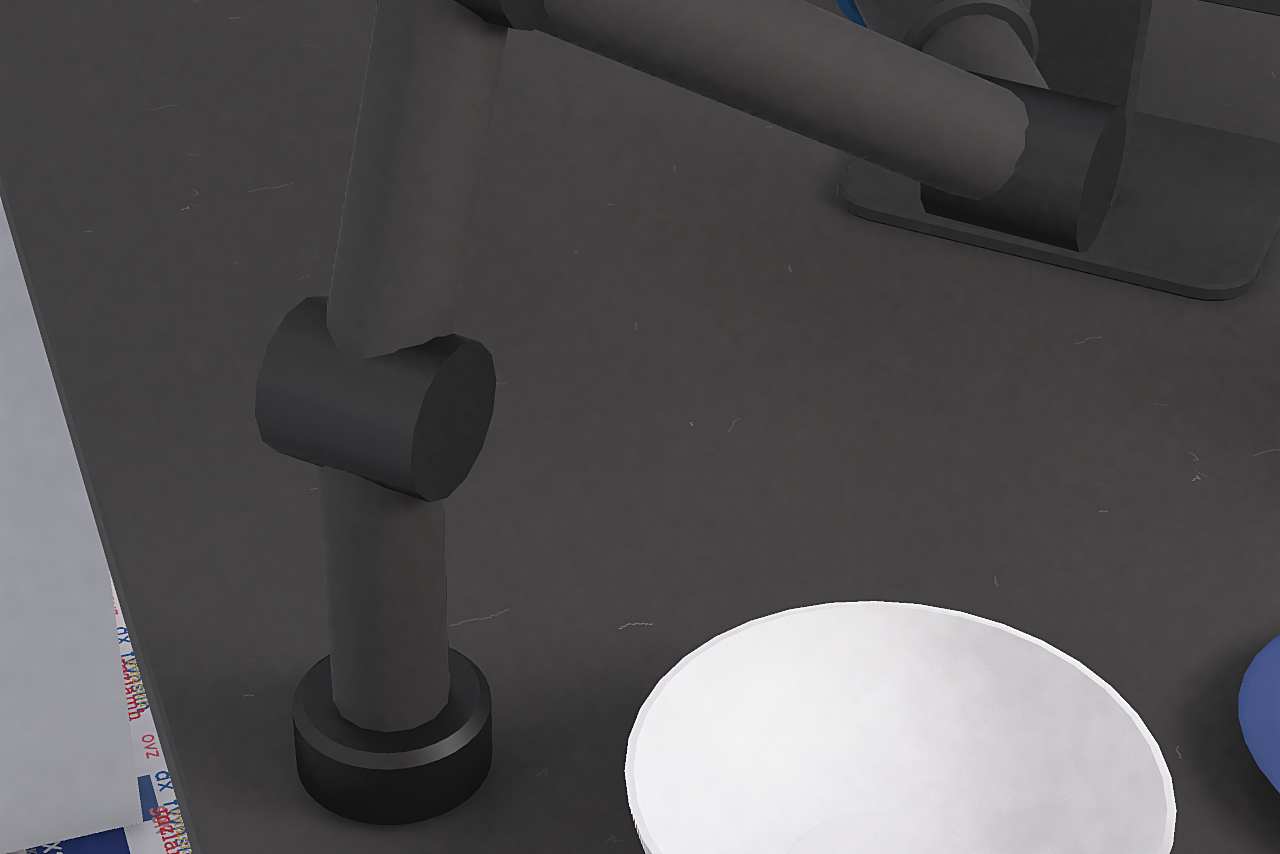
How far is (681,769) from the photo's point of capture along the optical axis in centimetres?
83.3

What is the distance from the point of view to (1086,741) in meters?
0.839

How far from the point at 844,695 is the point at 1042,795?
0.081m

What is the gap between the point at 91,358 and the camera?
109.4 cm

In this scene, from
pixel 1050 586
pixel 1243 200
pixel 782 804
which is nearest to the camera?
pixel 782 804

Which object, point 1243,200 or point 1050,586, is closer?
point 1050,586

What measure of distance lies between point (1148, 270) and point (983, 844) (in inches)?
16.32

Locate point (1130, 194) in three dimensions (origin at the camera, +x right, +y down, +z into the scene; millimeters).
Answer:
(256, -121, 1226)

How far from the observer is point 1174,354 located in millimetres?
1119

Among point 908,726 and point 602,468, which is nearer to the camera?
point 908,726

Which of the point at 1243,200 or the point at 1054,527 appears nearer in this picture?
the point at 1054,527

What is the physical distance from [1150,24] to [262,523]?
695 mm

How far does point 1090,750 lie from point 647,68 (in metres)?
0.288

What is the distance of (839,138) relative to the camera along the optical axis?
32.06 inches

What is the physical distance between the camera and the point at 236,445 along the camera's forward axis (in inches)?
40.94

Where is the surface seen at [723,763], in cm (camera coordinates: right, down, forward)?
(3.0, 12.1, 84.9)

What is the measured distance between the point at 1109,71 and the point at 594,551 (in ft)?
1.286

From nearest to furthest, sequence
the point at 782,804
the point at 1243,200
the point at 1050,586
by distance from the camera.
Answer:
the point at 782,804
the point at 1050,586
the point at 1243,200

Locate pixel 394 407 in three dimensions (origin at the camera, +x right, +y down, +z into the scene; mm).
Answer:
(-78, -6, 748)

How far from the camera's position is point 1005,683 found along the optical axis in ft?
2.826

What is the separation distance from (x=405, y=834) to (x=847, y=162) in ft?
1.803

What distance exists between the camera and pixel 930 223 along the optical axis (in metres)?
1.200

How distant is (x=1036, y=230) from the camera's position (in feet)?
2.788
